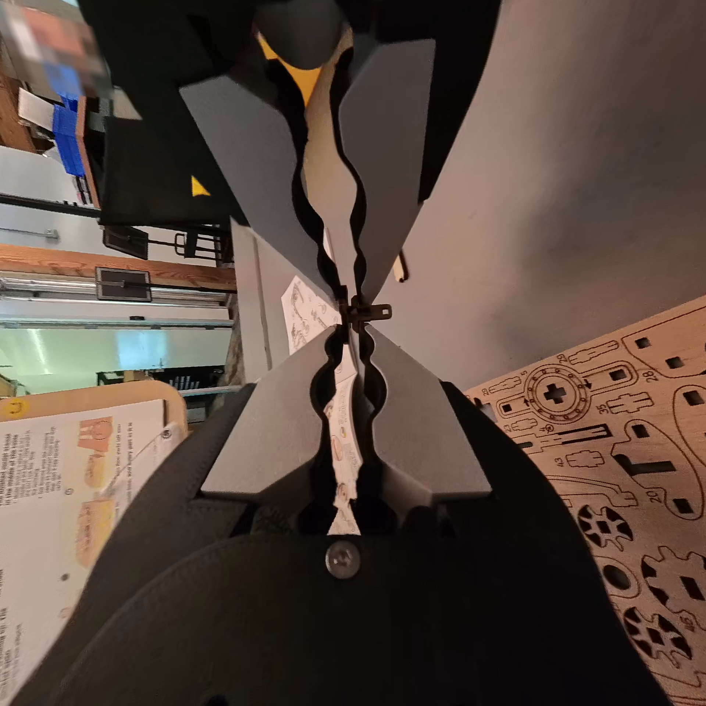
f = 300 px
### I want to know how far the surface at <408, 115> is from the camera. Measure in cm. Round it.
8 cm

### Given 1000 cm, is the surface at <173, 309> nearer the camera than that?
Yes

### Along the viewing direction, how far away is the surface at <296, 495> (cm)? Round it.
7 cm

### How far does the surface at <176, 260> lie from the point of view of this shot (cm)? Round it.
416 cm

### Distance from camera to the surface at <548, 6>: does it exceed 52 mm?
Yes

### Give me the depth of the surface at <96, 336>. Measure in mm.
3624 mm

